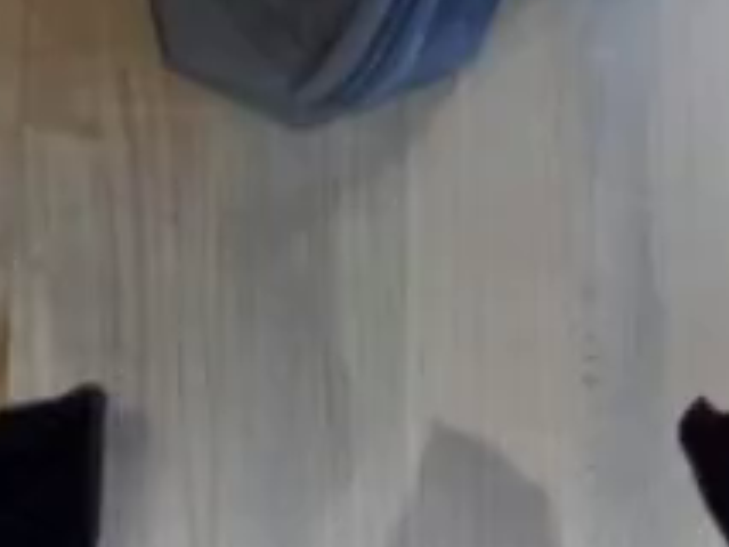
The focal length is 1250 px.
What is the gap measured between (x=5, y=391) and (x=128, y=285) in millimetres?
36

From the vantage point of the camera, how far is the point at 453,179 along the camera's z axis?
30.9cm

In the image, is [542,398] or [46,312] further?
[542,398]

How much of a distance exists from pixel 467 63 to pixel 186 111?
0.226 ft

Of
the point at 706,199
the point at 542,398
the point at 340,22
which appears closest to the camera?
the point at 340,22

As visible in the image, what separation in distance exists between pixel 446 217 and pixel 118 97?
0.272 ft

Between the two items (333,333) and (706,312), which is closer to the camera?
(333,333)

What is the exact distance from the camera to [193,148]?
28.4cm

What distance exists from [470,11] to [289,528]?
0.117m

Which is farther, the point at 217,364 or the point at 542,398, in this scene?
the point at 542,398

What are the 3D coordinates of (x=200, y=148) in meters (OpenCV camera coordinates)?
(-0.037, -0.028, 0.284)

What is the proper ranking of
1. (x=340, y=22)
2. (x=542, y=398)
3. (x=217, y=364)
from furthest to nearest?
1. (x=542, y=398)
2. (x=217, y=364)
3. (x=340, y=22)

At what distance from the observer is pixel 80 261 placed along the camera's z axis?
26.8 cm

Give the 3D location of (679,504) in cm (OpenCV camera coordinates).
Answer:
(7.4, 5.6, 31.6)

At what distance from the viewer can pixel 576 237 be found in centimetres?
31.9

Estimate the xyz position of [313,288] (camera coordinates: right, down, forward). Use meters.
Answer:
(-0.012, 0.004, 0.289)

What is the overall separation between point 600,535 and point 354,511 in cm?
6.2

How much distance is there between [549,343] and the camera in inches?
12.22

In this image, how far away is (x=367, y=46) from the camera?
254 mm

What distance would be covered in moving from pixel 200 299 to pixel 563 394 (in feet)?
0.299

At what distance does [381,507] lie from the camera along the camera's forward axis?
0.934 feet

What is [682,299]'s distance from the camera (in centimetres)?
32.8

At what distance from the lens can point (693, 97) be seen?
0.340 meters
